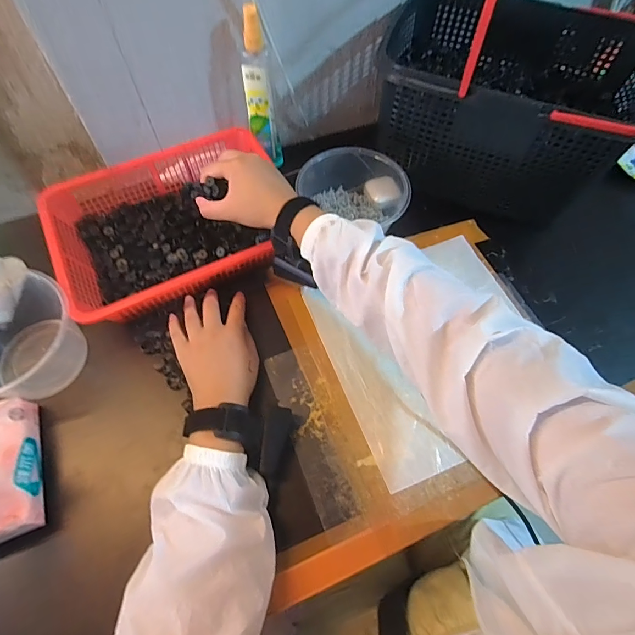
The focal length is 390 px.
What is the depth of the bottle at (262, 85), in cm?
54.3
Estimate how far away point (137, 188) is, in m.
0.50
